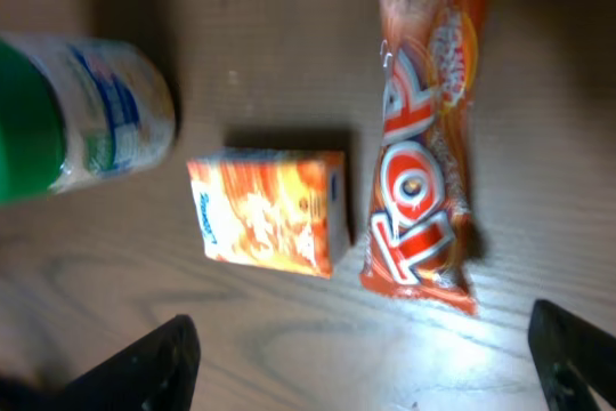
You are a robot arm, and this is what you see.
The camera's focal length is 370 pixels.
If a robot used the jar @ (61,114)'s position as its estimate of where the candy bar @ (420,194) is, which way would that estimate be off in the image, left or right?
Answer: left
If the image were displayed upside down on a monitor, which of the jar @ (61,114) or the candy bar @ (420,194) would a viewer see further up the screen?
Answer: the candy bar
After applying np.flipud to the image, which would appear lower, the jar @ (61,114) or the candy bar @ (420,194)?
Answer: the jar
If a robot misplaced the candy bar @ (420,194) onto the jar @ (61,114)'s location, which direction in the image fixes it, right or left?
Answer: right
